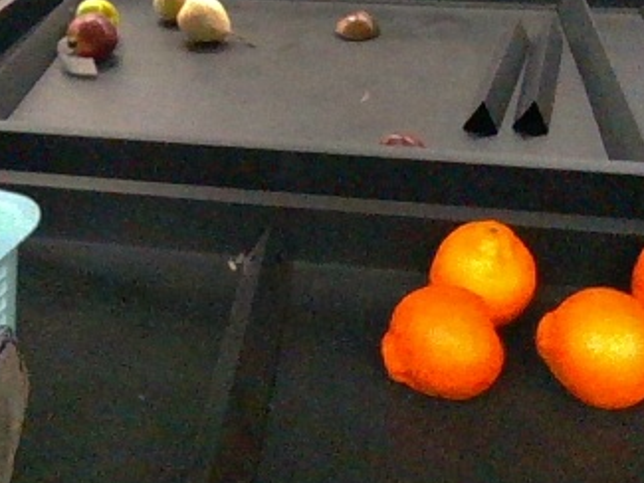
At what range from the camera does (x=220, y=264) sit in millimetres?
803

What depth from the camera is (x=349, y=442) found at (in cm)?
62.4

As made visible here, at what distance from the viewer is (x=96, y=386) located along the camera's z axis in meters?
0.667

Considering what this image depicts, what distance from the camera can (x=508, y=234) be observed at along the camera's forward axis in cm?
70.9

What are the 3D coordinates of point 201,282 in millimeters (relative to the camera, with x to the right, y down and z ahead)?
(-120, 39, 780)

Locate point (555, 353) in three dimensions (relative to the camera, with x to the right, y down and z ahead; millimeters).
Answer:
(183, 87, 645)

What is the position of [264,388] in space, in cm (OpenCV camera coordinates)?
(-4.8, 11.8, 65.1)

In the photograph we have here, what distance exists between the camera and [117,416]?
644mm

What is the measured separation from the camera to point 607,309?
2.065 ft

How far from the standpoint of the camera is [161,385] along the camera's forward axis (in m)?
0.671

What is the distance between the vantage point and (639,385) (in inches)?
24.23

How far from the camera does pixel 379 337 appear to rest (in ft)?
2.344
